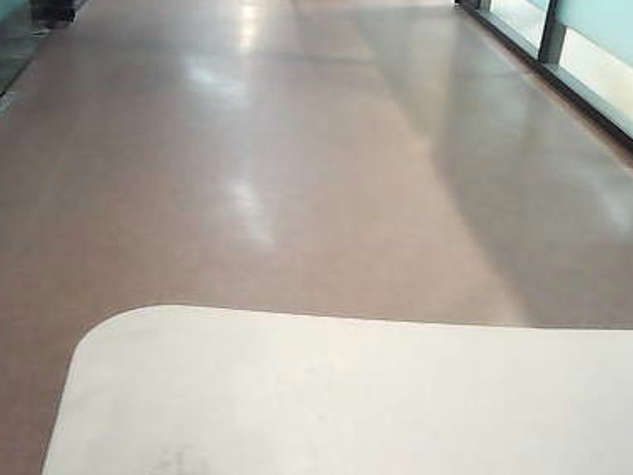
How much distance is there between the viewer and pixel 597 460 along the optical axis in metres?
0.343

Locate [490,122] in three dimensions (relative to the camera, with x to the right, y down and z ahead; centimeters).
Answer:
(62.6, -41.6, 276.9)

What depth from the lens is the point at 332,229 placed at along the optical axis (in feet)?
6.590

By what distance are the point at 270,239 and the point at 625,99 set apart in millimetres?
1478

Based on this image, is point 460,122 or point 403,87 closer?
point 460,122

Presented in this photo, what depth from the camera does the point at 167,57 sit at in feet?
10.538

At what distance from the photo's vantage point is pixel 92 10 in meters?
3.827

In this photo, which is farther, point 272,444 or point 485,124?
point 485,124

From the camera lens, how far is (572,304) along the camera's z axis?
177.8 centimetres

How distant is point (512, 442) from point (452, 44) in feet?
11.564

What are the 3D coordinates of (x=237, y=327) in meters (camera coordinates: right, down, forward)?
(-0.042, 0.048, 0.402)

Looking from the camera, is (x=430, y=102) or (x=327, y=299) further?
(x=430, y=102)

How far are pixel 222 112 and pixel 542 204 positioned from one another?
1148 mm

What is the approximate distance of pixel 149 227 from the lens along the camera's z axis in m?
1.948

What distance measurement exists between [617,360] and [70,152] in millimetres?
2140

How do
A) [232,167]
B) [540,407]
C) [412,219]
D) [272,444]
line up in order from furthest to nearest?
[232,167], [412,219], [540,407], [272,444]

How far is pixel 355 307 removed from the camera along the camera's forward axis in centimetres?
169.8

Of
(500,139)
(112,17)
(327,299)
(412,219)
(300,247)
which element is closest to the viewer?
(327,299)

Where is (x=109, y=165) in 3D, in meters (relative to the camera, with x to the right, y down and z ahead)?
(-0.627, -0.217, 2.245)

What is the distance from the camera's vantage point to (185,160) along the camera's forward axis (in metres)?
2.318

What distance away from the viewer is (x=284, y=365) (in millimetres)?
378

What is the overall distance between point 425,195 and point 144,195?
2.660 ft

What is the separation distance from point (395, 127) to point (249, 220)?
873 mm
